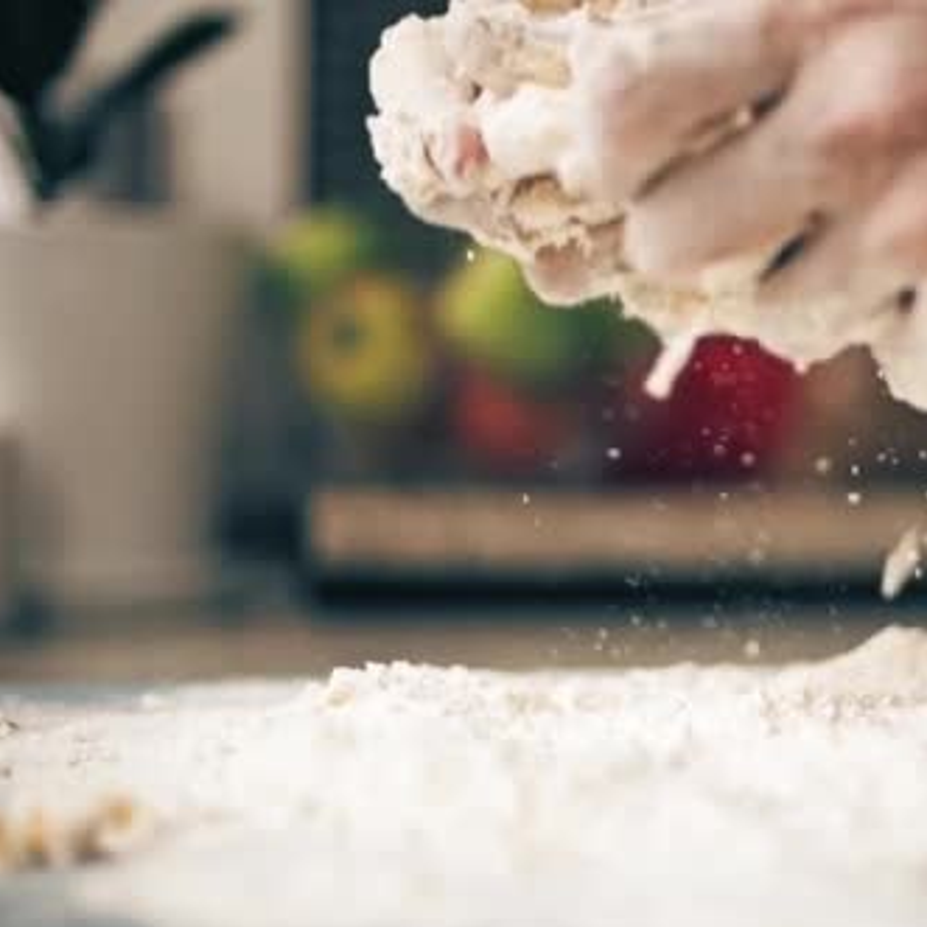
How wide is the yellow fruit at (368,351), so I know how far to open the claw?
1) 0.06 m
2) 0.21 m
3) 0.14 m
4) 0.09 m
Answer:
1
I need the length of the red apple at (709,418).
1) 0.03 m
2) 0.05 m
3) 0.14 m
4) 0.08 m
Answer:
4
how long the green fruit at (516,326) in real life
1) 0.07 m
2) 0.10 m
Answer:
1
